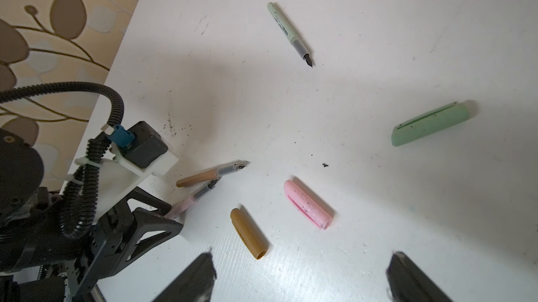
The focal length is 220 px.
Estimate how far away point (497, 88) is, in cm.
17.1
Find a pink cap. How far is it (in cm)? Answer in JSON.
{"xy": [307, 204], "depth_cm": 20.9}
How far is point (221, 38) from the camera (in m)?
0.351
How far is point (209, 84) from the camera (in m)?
0.338
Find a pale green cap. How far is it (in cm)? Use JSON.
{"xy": [430, 124], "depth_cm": 17.9}
